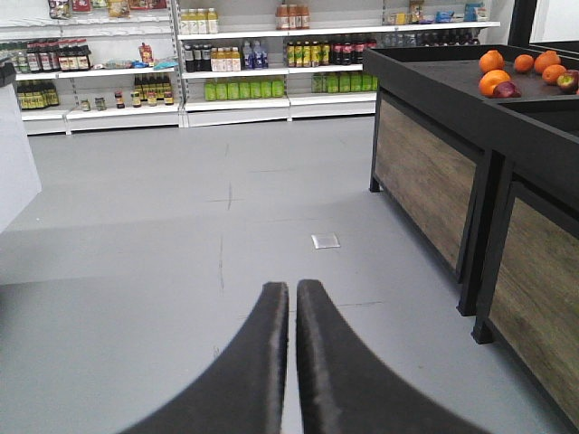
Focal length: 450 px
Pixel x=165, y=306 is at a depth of 5.5 ft.
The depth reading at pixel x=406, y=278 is 5.8 ft.
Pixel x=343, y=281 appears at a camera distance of 5.8 ft.
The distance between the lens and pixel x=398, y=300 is 5.4 ft.
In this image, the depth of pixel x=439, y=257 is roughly 5.6 ft.
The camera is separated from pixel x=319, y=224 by 7.2 ft.
